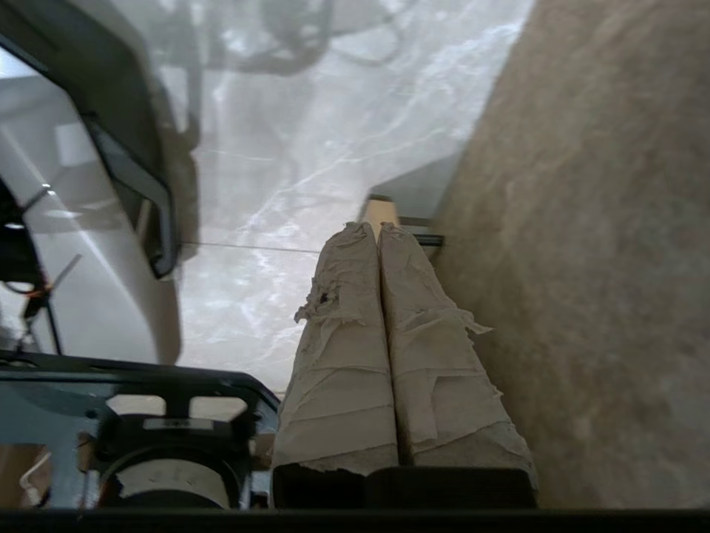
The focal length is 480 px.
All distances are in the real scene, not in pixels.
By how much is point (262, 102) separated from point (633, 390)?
21.90 inches

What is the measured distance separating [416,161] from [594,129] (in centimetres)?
34.6

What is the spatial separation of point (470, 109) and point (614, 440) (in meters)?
0.49

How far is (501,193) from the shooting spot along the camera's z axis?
654 millimetres

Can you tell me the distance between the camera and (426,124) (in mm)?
741

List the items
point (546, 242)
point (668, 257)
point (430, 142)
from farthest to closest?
1. point (430, 142)
2. point (546, 242)
3. point (668, 257)

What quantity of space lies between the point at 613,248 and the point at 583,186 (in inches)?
3.09

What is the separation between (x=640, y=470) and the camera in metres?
0.40

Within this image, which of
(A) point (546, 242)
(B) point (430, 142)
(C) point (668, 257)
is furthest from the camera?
(B) point (430, 142)

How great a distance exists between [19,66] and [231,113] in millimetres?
321

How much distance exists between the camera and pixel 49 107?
39.7cm

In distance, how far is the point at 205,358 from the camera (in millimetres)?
1085

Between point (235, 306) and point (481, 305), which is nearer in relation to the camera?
point (481, 305)

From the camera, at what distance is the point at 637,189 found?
42.3 centimetres

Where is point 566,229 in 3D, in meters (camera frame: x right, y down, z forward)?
(0.224, -0.039, 0.514)

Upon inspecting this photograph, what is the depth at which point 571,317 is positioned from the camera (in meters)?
0.50

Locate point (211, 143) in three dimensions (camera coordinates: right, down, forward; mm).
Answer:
(-213, -182, 697)

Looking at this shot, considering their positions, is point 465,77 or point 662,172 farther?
point 465,77

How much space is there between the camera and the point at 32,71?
372 millimetres

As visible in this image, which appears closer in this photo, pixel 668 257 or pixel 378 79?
pixel 668 257

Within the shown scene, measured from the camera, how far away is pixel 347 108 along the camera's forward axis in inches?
27.31

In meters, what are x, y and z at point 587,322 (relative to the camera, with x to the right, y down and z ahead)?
(0.228, 0.055, 0.475)

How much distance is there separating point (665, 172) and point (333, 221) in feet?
1.80
